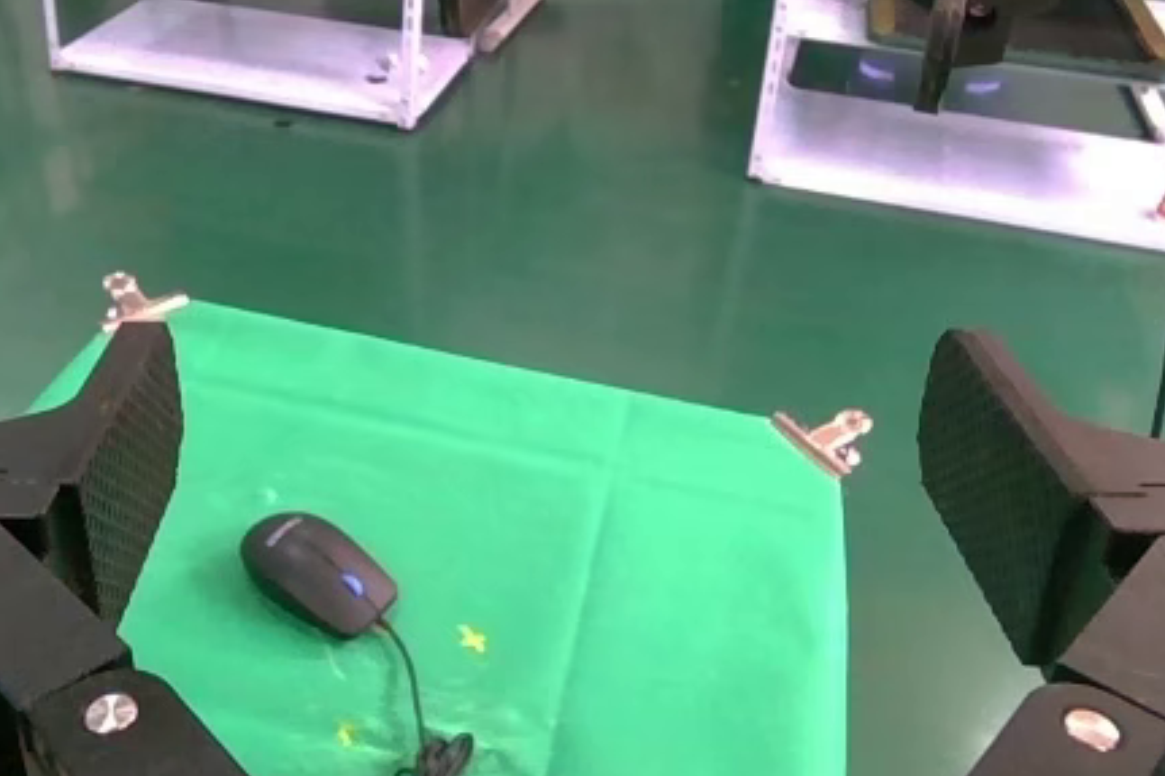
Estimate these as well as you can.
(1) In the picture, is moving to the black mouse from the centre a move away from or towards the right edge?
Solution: away from
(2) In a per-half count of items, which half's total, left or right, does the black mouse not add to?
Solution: right
